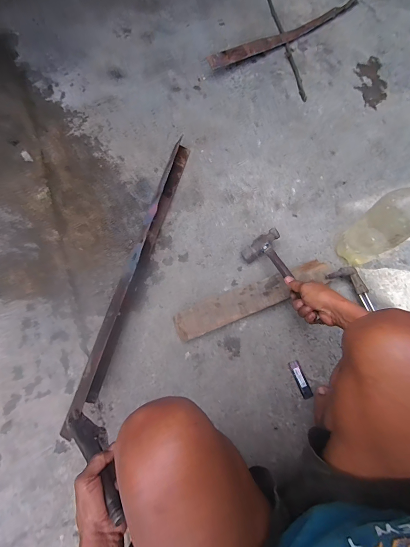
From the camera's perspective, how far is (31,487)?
555 mm

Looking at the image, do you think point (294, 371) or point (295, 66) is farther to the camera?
point (295, 66)

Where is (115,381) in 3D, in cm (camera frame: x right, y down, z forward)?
(-20.3, 24.5, 63.4)

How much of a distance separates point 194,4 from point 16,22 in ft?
2.165

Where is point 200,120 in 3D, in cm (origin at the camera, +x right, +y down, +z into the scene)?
(-1.4, -48.7, 88.8)

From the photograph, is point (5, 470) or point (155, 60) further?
point (155, 60)

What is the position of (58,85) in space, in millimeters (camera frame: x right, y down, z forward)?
(-490, -630, 935)

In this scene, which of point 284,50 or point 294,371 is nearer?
point 294,371

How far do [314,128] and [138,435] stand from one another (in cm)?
95.6

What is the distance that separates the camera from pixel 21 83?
931 millimetres

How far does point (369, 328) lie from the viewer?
1.018ft

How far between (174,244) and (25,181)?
1.579 feet

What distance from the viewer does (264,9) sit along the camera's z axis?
1064mm

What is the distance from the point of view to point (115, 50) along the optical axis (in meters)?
0.975

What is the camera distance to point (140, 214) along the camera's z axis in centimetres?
78.1

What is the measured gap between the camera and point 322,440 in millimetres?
396

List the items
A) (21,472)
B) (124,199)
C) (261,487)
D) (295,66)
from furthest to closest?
(295,66) > (124,199) > (21,472) > (261,487)

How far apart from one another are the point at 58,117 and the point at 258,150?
639 mm

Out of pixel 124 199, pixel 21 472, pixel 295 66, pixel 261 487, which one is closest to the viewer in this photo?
pixel 261 487

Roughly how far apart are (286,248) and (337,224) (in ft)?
0.551

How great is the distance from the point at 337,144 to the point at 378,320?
28.84 inches

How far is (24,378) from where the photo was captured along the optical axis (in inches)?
25.31

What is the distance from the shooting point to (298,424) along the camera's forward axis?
2.001 feet
